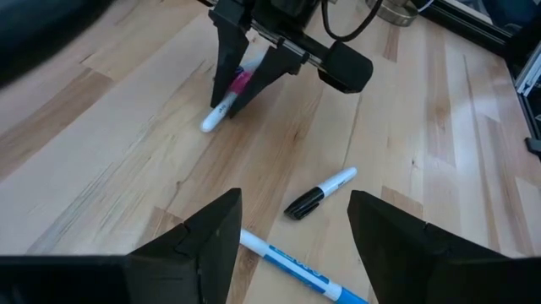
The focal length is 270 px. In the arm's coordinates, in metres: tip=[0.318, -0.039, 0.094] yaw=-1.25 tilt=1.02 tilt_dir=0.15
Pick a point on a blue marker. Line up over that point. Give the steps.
Blue marker: pixel (288, 264)
Spot straight below the gripper: (247, 269)
Offset right in the image: about 0.027 m
Offset up in the image: about 0.003 m
Image right, in the arm's axes = (cos(yaw), sin(yaw)) = (cos(-1.25), sin(-1.25)) = (0.315, -0.949)
Image up, in the arm's axes = (-sin(yaw), cos(yaw)) = (0.949, 0.315)
Move = offset right * image right + offset up * image up = 0.027 * (0.315, -0.949) + 0.003 * (0.949, 0.315) = (0.011, -0.025) m
Target = tip + move = (0.318, -0.039) + (0.011, -0.025) = (0.329, -0.064) m
Distance to move = sqrt(0.011^2 + (-0.025)^2) = 0.027 m
Lined up before the move (within 0.02 m)? 0.027 >= 0.02, so no
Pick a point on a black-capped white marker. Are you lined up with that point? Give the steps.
Black-capped white marker: pixel (305, 203)
Spot straight below the gripper: (247, 269)
Offset right in the image: about 0.042 m
Offset up in the image: about 0.050 m
Image right, in the arm's axes = (cos(yaw), sin(yaw)) = (cos(-1.25), sin(-1.25)) = (0.315, -0.949)
Image up, in the arm's axes = (-sin(yaw), cos(yaw)) = (0.949, 0.315)
Move = offset right * image right + offset up * image up = 0.042 * (0.315, -0.949) + 0.050 * (0.949, 0.315) = (0.061, -0.024) m
Target = tip + move = (0.318, -0.039) + (0.061, -0.024) = (0.379, -0.063) m
Distance to move = sqrt(0.061^2 + (-0.024)^2) = 0.066 m
Lined up (within 0.02 m)? 0.066 >= 0.02, so no
